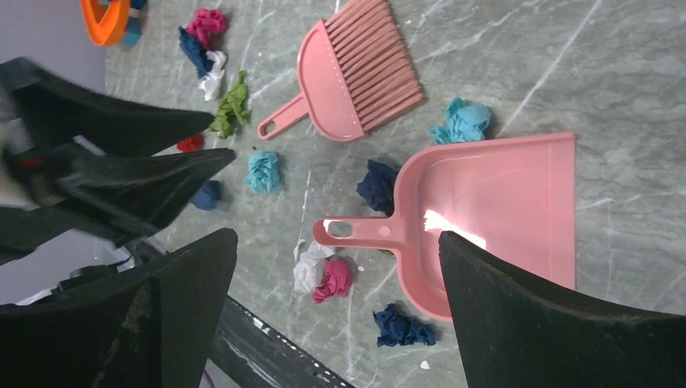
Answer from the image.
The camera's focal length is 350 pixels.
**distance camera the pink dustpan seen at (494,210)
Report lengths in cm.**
Estimated at 27.3 cm.

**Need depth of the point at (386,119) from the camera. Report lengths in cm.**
Estimated at 31.1 cm.

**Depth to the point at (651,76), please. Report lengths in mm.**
Close to 212 mm.

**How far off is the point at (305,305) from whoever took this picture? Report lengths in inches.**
It's about 15.9 in away.

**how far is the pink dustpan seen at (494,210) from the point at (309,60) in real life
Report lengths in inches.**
8.9 in or so.

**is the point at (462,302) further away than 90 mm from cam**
Yep.

